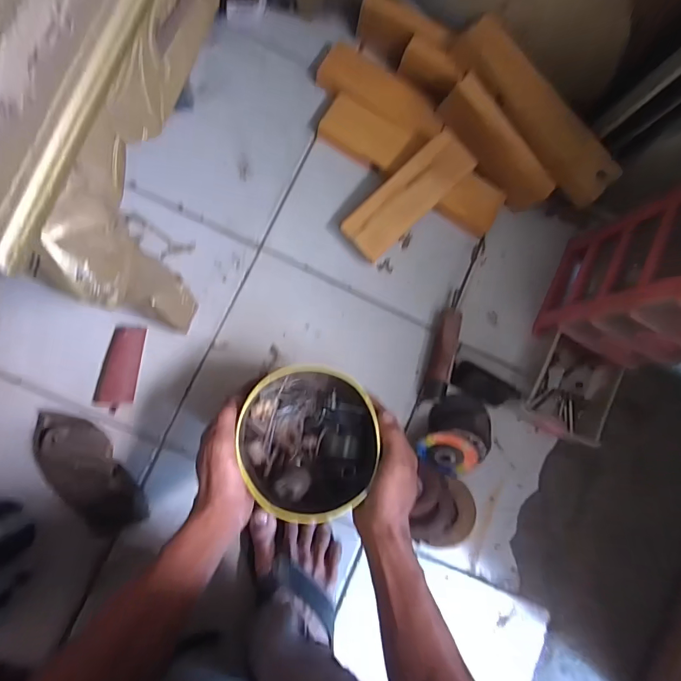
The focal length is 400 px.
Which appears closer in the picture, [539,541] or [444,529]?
[444,529]

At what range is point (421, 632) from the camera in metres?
0.357

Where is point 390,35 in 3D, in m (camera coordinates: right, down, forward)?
(0.074, -0.449, 0.588)

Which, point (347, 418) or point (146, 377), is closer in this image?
point (347, 418)

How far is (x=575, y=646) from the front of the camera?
584mm

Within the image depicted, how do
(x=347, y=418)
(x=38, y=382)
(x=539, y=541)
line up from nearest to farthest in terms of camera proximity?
(x=347, y=418)
(x=38, y=382)
(x=539, y=541)

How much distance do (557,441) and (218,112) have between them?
70.8 cm

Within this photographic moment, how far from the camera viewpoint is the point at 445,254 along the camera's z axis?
614 millimetres

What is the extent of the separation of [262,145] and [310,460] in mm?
460

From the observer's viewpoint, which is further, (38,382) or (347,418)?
(38,382)

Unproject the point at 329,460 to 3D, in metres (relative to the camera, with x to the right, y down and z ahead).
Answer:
(-0.013, 0.141, 0.467)

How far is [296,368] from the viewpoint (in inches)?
16.46

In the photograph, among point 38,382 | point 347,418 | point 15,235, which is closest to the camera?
point 15,235

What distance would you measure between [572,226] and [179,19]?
61.3cm

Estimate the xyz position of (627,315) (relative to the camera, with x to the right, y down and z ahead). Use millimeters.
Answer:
(323, -28, 450)

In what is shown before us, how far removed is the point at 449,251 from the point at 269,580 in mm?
512

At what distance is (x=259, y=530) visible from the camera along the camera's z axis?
0.505m

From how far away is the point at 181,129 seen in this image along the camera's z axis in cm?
57.7

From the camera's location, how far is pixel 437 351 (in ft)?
1.877

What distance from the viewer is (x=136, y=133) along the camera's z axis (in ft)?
0.900

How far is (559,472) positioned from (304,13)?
794 mm

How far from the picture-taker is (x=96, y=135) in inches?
9.72

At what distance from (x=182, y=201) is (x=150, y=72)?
317mm
